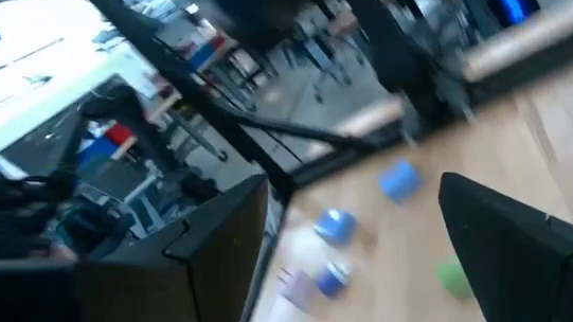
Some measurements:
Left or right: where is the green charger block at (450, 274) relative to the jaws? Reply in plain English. Aligning the TCP with the green charger block at (450, 274) requires a shift to the right.
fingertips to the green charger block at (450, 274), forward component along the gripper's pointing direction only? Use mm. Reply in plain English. Measured along the approach axis, the fingertips are short of the green charger block at (450, 274) by 183mm.
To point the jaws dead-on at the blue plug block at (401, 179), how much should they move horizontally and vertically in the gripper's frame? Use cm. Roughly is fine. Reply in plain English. To center the blue plug block at (401, 179) on the tool axis, the gripper moves 10cm to the right and 20cm down.
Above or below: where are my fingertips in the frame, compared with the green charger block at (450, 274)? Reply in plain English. The fingertips appear above the green charger block at (450, 274) in the frame.
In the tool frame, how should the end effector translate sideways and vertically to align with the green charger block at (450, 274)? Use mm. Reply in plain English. The alignment correction needed for the green charger block at (450, 274) in the gripper's own frame is 117mm to the right and 208mm down.
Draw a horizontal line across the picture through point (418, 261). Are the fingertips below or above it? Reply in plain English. The fingertips appear above point (418, 261) in the picture.
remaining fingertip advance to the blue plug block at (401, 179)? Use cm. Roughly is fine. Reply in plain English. The blue plug block at (401, 179) lies ahead of the gripper tips, along the gripper axis, by 36cm.
